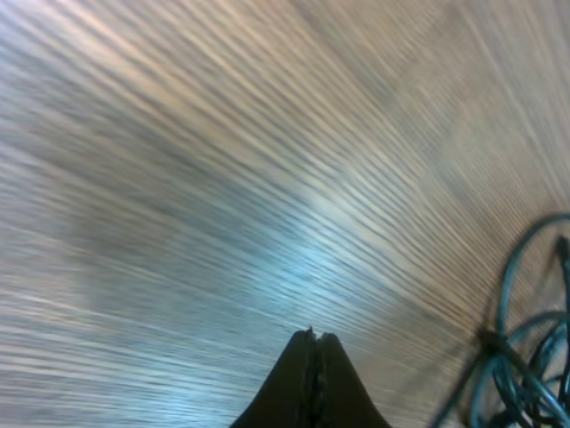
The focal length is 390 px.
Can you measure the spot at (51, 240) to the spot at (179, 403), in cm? Roughly 6.9 centimetres.
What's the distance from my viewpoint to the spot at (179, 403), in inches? About 5.2 inches.
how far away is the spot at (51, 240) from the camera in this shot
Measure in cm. It's roughly 9.8 centimetres from the lens.
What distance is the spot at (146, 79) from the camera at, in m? Around 0.097 metres.
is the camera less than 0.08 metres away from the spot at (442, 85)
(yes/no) no
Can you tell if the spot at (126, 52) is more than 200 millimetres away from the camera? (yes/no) no
